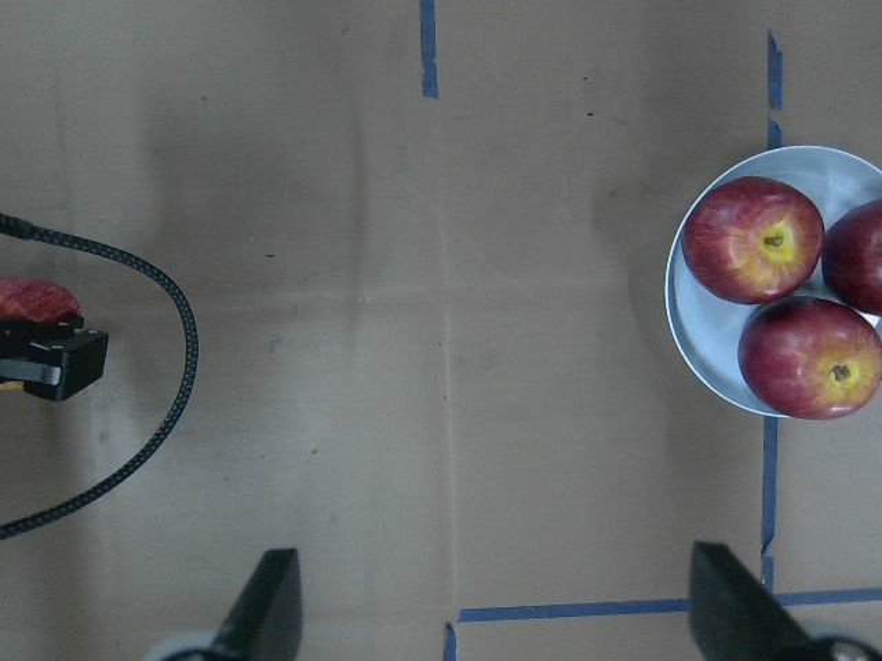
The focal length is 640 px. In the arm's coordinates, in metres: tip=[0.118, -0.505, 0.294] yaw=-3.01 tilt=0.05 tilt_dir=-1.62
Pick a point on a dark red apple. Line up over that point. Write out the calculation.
Dark red apple: at (852, 244)
Spot straight below the gripper: (459, 395)
Error right in the image ≈ 0.244 m
Error up in the image ≈ 0.099 m
Image right, in the arm's axes = (cos(yaw), sin(yaw)) = (cos(-3.01), sin(-3.01)) = (-0.991, -0.131)
Image up, in the arm's axes = (-sin(yaw), cos(yaw)) = (0.131, -0.991)
Move = error right × image right + error up × image up = 0.244 × (-0.991, -0.131) + 0.099 × (0.131, -0.991) = (-0.229, -0.130) m
New position = tip + move = (0.118, -0.505) + (-0.229, -0.130) = (-0.111, -0.635) m
Distance to move = √((-0.229)² + (-0.130)²) = 0.263 m
Lined up before moving (within 0.02 m)? 0.263 ≥ 0.02, so no
